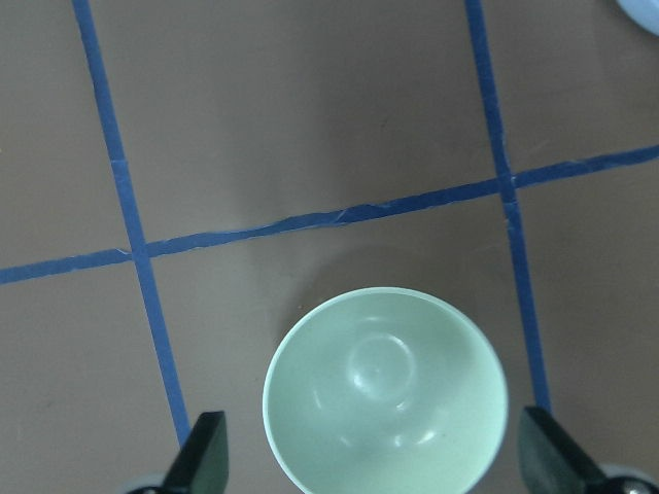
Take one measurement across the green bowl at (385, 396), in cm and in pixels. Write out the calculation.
Real size ≈ 13.3 cm
Edges: (264, 390), (506, 390)
Apparent size = 506 - 264 = 242 px
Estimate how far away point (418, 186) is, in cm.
30.6
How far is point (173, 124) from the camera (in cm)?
30.0
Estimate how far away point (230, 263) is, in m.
0.309
